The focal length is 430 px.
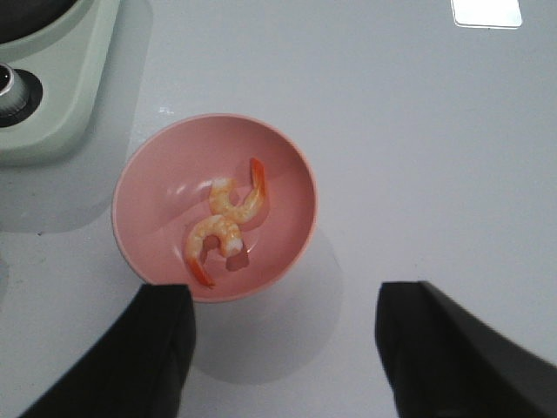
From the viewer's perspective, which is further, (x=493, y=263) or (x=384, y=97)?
(x=384, y=97)

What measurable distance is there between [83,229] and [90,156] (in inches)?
2.56

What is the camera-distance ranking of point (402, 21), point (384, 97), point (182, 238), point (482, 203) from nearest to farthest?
point (182, 238)
point (482, 203)
point (384, 97)
point (402, 21)

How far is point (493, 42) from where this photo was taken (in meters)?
0.420

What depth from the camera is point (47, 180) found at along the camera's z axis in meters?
0.352

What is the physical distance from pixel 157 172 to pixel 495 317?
26.6cm

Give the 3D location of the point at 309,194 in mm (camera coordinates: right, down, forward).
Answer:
(23, -3, 292)

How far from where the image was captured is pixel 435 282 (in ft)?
1.058

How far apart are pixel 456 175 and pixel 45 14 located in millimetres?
351

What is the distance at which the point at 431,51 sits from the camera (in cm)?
41.4

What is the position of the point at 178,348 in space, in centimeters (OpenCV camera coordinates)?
(-2.2, 3.4, 9.7)

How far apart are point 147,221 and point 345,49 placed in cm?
25.0

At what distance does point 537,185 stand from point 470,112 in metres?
0.084

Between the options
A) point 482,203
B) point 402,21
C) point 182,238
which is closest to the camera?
point 182,238

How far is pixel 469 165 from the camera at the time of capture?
14.33 inches

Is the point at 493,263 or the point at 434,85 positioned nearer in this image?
the point at 493,263

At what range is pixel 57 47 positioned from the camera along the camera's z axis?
1.088 ft

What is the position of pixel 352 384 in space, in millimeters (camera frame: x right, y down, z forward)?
(52, 126, 294)

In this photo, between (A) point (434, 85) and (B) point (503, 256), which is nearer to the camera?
(B) point (503, 256)

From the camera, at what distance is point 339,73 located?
1.319 ft

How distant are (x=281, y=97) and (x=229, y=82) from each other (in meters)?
0.051

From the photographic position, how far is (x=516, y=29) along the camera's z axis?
427 millimetres

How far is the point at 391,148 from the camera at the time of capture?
1.211 feet
